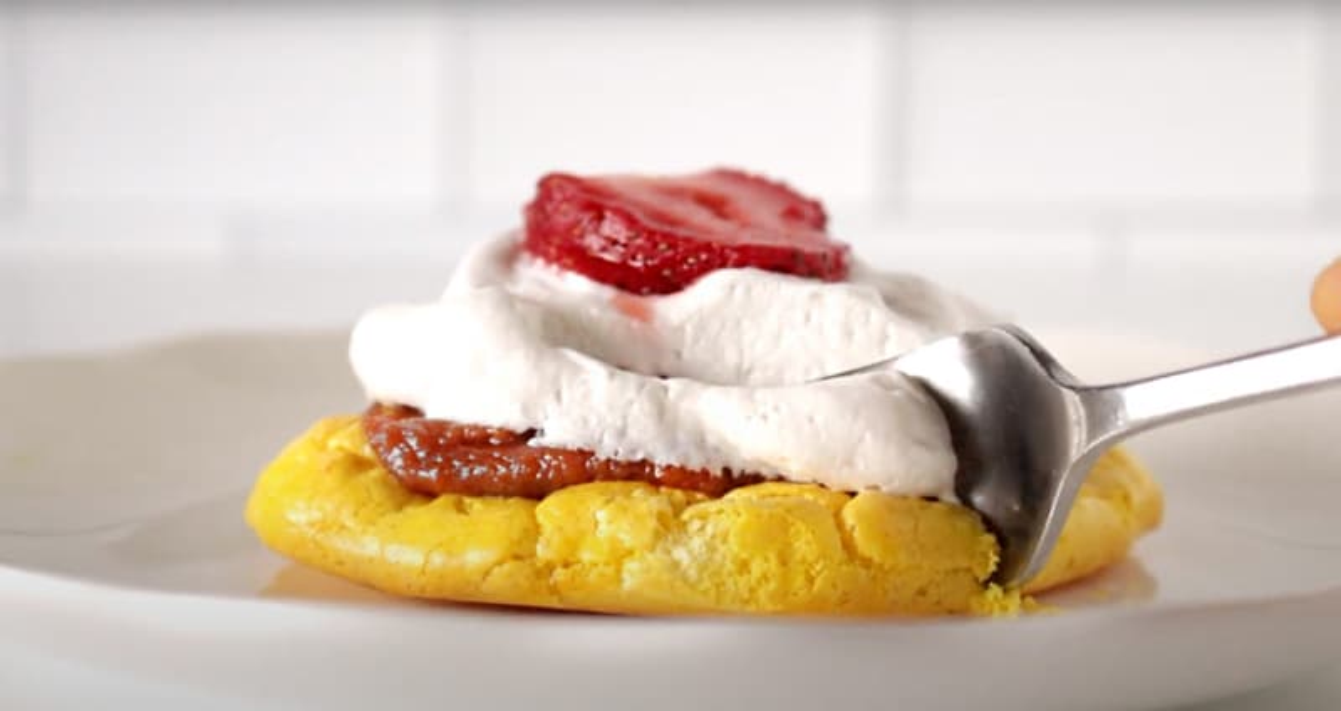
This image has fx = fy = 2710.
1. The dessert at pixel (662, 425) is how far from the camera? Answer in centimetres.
26.9
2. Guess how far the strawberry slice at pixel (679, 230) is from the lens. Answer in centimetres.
29.2
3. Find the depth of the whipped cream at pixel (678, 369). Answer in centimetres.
28.3
